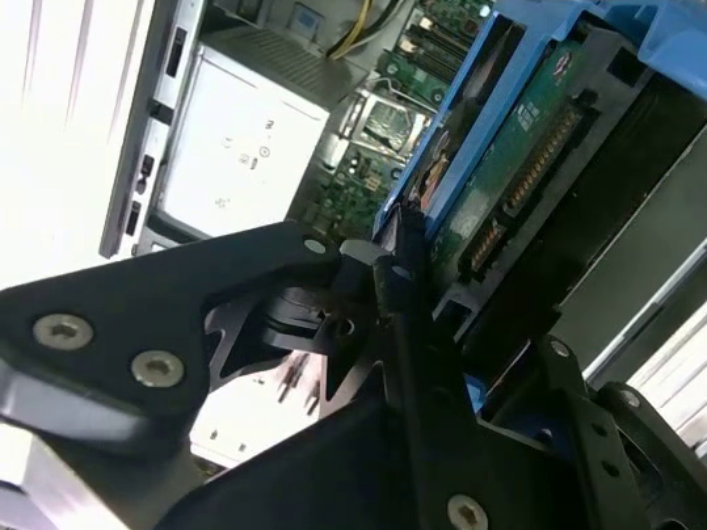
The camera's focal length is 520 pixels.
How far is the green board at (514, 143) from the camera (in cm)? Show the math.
Physical size ≈ 6.2 cm
Edge pixels: (433, 274), (577, 44)
Apparent size = sqrt((577 - 433)^2 + (274 - 44)^2) = 271 px
Distance = focal length * physical size / apparent size = 520 * 6.2 / 271 = 11.9 cm
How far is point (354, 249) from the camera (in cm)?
12.4
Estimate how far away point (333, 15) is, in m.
0.409
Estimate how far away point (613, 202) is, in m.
0.109
